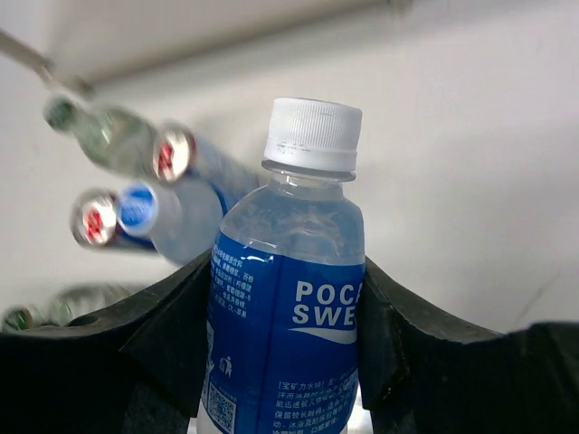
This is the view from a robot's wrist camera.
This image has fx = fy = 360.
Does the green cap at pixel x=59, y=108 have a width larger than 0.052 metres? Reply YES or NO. NO
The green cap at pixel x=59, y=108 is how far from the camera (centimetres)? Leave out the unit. 29.2
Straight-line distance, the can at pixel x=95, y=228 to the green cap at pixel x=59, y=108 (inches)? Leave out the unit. 4.1
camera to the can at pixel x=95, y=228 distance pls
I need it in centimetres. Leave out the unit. 30.5
